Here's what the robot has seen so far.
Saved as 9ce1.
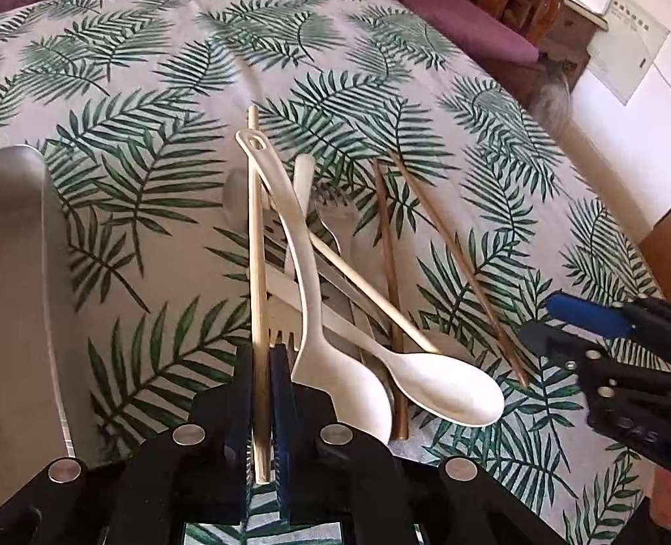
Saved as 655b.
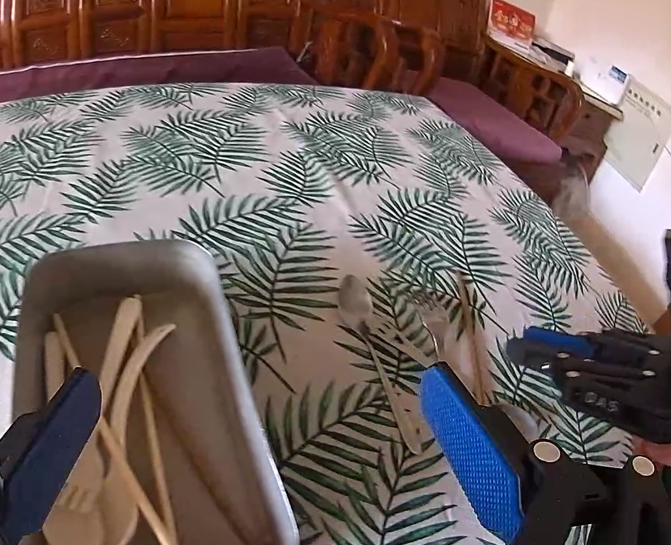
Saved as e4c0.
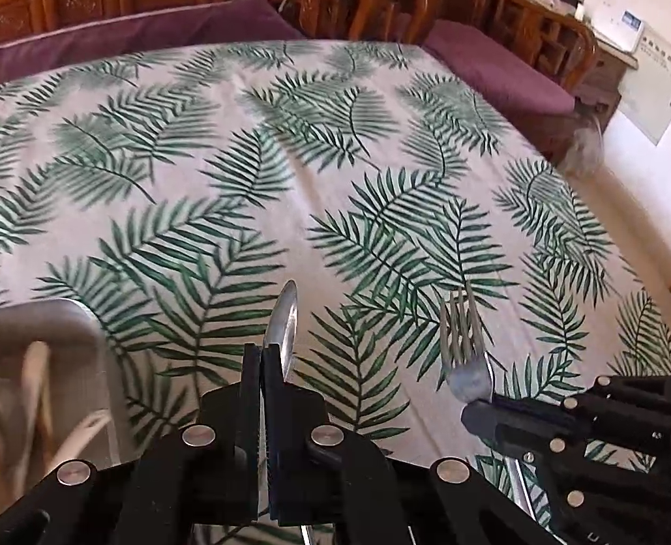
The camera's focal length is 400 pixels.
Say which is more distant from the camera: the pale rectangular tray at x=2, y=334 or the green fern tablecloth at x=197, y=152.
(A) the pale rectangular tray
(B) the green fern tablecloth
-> B
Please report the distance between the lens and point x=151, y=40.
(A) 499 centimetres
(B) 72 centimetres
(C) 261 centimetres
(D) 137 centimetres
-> B
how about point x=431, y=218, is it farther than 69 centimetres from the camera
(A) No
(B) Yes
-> A
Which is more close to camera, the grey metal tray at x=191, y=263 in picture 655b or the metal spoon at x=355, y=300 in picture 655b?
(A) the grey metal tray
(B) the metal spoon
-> A
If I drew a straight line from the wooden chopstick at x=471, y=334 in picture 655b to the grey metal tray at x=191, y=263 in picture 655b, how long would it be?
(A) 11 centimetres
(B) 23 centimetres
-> B
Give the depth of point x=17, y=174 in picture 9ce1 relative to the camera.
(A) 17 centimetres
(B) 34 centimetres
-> A
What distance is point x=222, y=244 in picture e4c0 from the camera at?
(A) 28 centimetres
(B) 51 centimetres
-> A
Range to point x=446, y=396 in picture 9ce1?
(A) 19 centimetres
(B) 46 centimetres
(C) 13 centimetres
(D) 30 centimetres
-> A
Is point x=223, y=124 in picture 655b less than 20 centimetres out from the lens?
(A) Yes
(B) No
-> B
